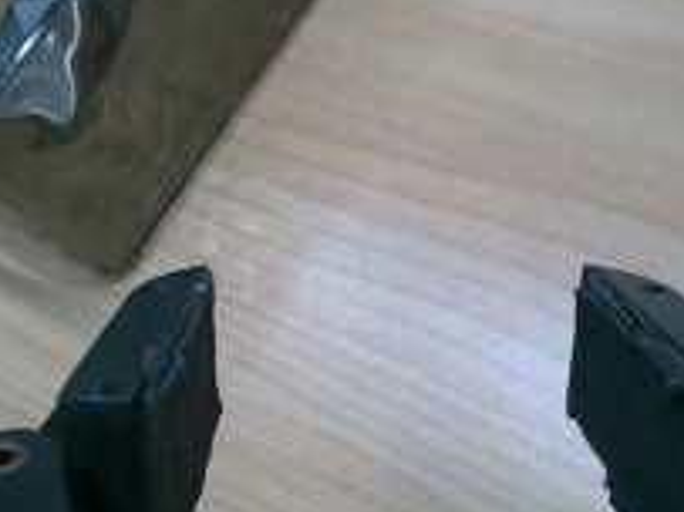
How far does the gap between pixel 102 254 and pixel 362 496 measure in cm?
11.6

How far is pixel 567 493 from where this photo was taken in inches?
6.48

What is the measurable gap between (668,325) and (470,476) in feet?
0.336

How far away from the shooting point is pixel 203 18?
237 mm

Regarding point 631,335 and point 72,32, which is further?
point 72,32

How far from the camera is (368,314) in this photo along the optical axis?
0.203m

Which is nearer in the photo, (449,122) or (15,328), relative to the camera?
(449,122)

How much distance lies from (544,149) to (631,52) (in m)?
0.039

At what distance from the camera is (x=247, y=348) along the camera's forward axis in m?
0.213

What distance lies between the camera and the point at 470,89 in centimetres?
22.7

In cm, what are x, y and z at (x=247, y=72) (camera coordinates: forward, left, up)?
(25.8, 3.3, 6.4)

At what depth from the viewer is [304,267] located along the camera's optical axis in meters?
0.219

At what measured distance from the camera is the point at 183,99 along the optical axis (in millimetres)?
241

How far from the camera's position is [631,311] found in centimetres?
8.8

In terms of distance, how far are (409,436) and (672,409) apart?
11.3 cm

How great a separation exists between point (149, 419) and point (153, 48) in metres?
0.181

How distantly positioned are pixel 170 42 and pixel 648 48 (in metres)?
0.142

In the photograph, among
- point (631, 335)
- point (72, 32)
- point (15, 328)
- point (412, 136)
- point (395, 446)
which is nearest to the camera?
point (631, 335)

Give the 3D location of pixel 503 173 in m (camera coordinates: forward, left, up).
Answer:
(0.209, -0.046, 0.023)

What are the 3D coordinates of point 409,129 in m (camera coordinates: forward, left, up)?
(0.228, -0.021, 0.039)

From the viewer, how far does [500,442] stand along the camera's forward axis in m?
0.175

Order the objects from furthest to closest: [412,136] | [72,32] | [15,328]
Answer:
[15,328], [412,136], [72,32]

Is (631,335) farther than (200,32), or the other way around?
(200,32)
